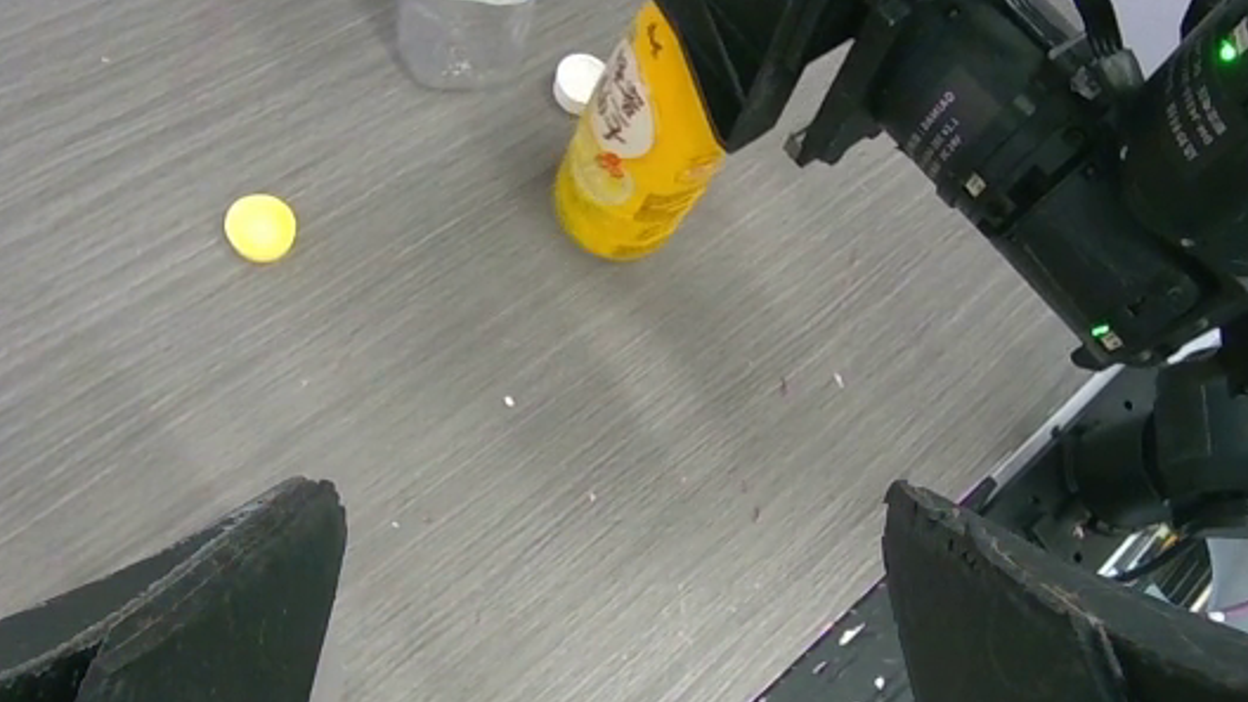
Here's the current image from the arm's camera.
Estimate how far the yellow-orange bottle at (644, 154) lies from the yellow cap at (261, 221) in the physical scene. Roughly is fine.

7 inches.

